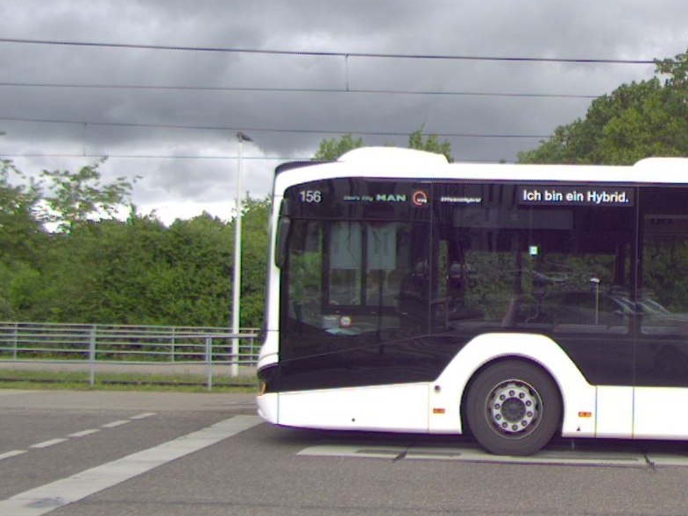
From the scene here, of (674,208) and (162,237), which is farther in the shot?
(162,237)

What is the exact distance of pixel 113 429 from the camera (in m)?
10.2

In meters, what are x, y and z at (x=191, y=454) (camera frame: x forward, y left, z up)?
(8.61, 1.39, -1.79)

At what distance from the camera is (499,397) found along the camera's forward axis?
859 cm

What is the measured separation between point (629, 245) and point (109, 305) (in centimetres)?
2558

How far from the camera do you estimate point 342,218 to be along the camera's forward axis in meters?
9.07

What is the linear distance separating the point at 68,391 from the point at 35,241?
24.5 metres

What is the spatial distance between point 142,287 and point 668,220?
2330 cm

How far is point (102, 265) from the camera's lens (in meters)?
31.1

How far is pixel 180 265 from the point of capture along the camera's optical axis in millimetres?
30595

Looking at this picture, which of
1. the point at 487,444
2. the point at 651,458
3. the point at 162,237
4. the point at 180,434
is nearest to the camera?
the point at 651,458

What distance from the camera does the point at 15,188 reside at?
37.4 meters

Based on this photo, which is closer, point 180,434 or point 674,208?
point 674,208

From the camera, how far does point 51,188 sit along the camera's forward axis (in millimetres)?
40654

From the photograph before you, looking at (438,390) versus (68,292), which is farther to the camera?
(68,292)

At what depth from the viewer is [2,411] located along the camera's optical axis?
39.2 feet

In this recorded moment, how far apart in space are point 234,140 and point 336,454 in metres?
12.1

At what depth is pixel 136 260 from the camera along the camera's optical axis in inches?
1209

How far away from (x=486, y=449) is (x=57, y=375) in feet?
40.3

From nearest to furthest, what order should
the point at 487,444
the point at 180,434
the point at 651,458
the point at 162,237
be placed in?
the point at 651,458 → the point at 487,444 → the point at 180,434 → the point at 162,237

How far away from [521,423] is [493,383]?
0.48 metres

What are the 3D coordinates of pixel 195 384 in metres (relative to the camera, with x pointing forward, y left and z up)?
(15.77, 2.46, -2.11)

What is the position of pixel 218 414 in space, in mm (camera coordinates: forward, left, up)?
(11434, 1513, -1910)
